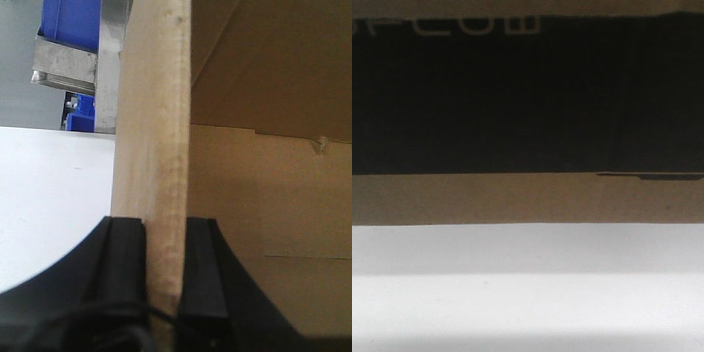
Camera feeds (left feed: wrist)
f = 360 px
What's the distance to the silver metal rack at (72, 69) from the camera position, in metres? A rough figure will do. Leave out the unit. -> 0.72
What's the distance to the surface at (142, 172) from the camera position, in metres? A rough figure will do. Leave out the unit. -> 0.12
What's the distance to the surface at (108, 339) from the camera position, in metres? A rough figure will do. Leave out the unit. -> 0.07
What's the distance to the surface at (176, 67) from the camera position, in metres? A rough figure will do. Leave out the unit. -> 0.10
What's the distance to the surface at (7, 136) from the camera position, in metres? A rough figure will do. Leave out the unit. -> 0.75
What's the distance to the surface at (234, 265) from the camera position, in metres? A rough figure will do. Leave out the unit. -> 0.09
